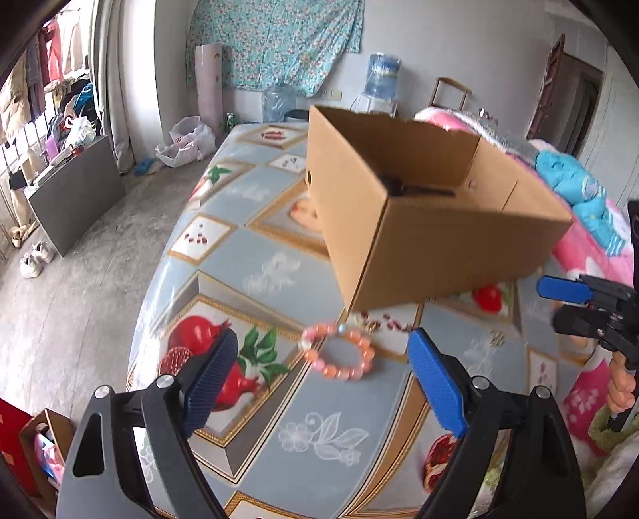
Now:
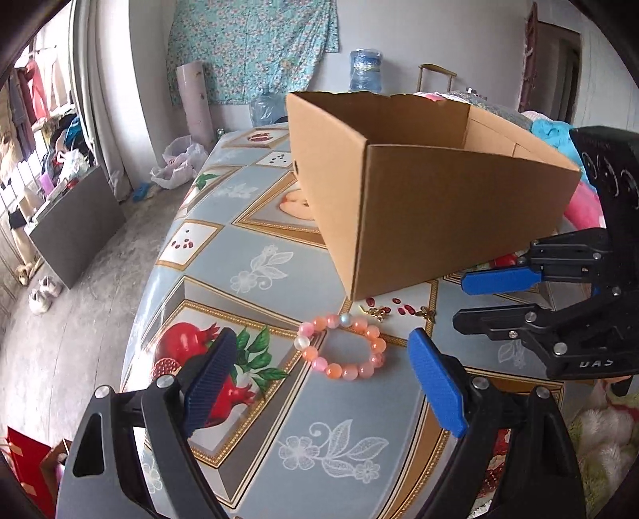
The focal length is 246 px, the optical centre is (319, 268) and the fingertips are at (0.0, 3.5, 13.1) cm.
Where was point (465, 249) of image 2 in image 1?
[454, 279]
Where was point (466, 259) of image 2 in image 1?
[454, 286]
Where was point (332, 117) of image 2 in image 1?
[353, 151]
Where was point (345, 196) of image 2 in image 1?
[357, 227]
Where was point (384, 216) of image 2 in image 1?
[389, 255]
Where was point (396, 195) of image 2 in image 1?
[402, 240]
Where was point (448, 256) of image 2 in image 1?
[438, 283]
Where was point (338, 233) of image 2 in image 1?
[345, 253]
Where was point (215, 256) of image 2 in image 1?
[228, 255]
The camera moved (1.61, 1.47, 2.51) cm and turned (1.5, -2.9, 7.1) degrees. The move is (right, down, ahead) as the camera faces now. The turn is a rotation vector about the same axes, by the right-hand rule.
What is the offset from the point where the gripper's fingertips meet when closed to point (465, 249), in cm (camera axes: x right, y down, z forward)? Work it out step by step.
In image 1: (454, 279)
Lens distortion: too large to triangulate
Depth ≈ 16.5 cm
Right of the camera ≈ 11.2 cm
Down from the camera ≈ -1.5 cm
Offset = (right, down, depth) - fingertips = (11.2, -1.5, 16.5) - (0.0, 3.5, 13.1) = (11.2, -5.0, 3.4) cm
Between the fingers? no
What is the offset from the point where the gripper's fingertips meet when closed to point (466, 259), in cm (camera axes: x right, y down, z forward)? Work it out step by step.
In image 1: (454, 286)
Lens distortion: too large to triangulate
Depth ≈ 17.8 cm
Right of the camera ≈ 12.2 cm
Down from the camera ≈ -0.8 cm
Offset = (right, down, depth) - fingertips = (12.2, -0.8, 17.8) - (0.0, 3.5, 13.1) = (12.2, -4.3, 4.7) cm
Between the fingers? no
